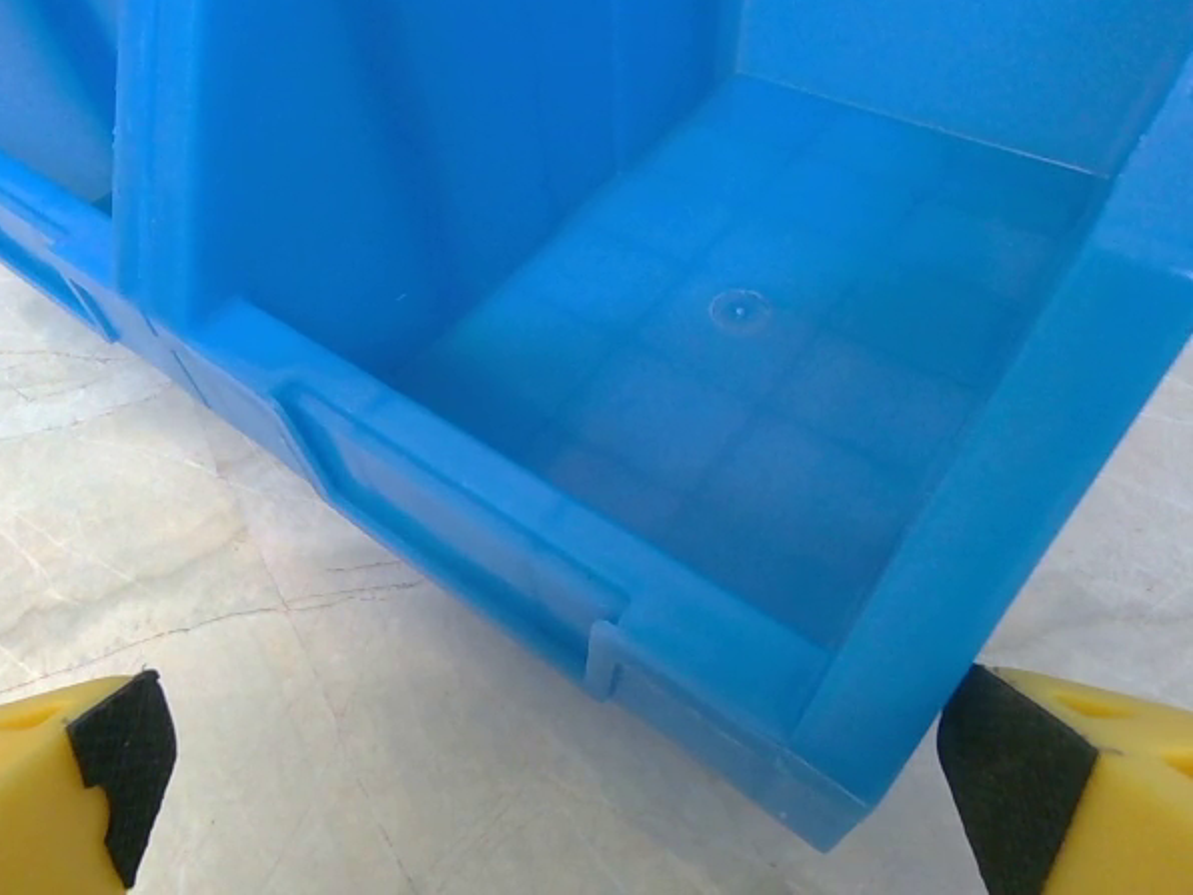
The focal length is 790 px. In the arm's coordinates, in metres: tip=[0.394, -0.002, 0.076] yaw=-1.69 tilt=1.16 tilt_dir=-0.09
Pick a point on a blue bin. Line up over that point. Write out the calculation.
Blue bin: at (751, 395)
Spot straight below the gripper: (580, 839)
Offset right in the picture: about 0.047 m
Offset up in the picture: about 0.100 m
Picture right, in the arm's axes = (cos(yaw), sin(yaw)) = (cos(-1.69), sin(-1.69)) = (-0.119, -0.993)
Picture up, in the arm's axes = (-sin(yaw), cos(yaw)) = (0.993, -0.119)
Move = offset right * picture right + offset up * picture up = 0.047 * (-0.119, -0.993) + 0.100 * (0.993, -0.119) = (0.094, -0.059) m
New position = tip + move = (0.394, -0.002) + (0.094, -0.059) = (0.488, -0.061) m
Length of the move = sqrt(0.094^2 + (-0.059)^2) = 0.111 m
Lined up already (within 0.02 m)? 0.111 >= 0.02, so no
